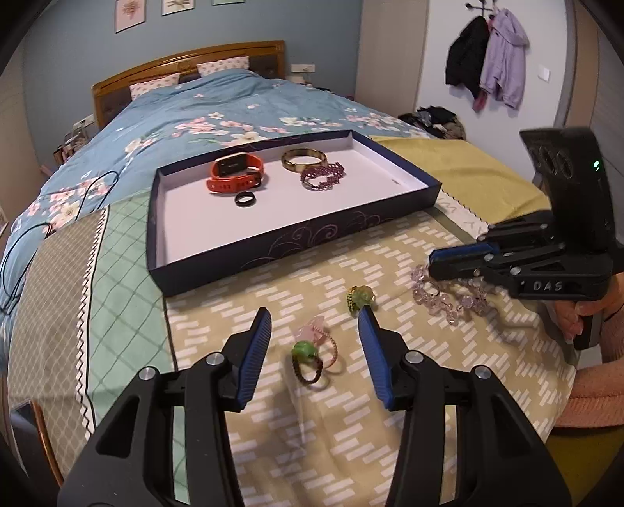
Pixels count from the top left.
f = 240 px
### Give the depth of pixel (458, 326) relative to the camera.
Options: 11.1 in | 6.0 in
6.0 in

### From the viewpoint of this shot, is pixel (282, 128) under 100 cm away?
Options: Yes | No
Yes

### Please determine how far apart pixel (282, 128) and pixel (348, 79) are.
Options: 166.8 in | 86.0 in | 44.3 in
86.0 in

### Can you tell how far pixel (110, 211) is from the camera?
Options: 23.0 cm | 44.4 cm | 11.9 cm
23.0 cm

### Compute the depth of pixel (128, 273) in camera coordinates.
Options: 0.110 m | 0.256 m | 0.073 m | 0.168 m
0.168 m

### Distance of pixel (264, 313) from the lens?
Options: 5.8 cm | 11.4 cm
11.4 cm

